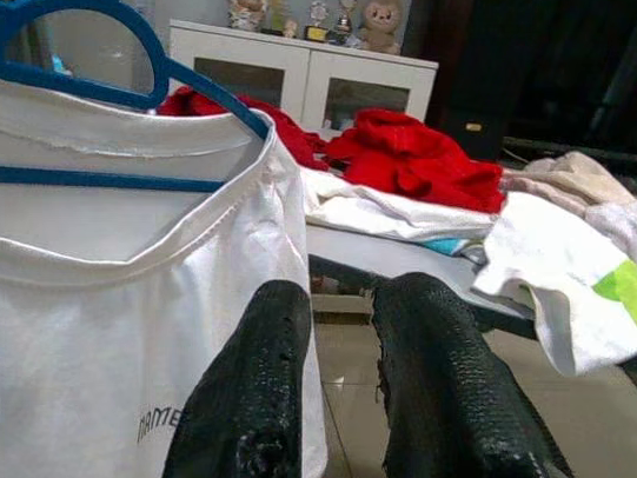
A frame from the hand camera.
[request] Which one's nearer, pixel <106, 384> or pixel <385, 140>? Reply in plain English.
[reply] Should be pixel <106, 384>.
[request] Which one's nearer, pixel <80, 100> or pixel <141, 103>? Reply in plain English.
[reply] Should be pixel <80, 100>.
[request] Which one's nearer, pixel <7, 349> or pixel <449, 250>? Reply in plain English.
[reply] Should be pixel <7, 349>.
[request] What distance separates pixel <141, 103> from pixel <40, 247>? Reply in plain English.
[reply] approx 0.090 m
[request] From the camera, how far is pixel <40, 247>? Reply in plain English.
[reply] About 0.228 m from the camera.
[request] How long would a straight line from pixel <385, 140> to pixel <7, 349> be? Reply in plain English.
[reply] Around 0.544 m, point to point.
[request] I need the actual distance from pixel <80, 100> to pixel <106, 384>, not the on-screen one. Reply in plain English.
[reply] Around 0.149 m.
